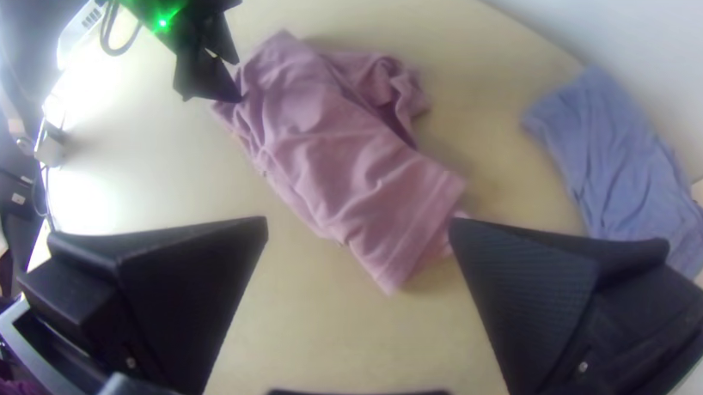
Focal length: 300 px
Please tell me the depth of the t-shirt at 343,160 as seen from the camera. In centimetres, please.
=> Roughly 27.6 cm.
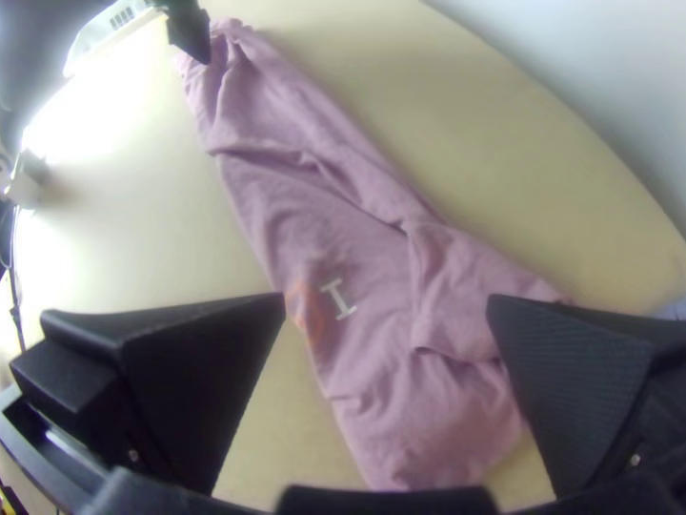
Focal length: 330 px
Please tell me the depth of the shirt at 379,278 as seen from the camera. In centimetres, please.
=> Roughly 25.9 cm.
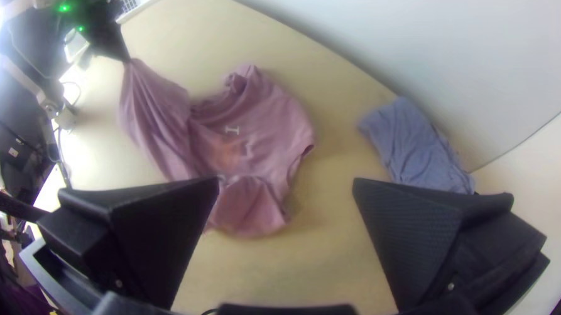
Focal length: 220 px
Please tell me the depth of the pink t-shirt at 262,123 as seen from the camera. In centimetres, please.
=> Roughly 44.7 cm.
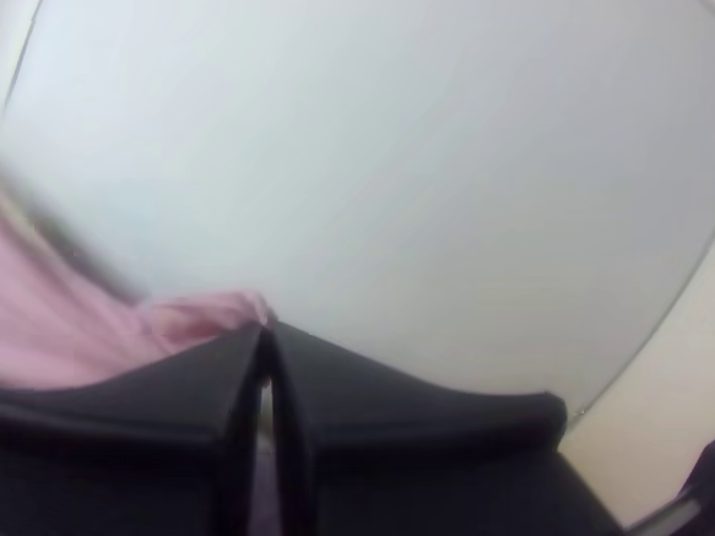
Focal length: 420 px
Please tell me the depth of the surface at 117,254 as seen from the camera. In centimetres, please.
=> Roughly 95.6 cm.
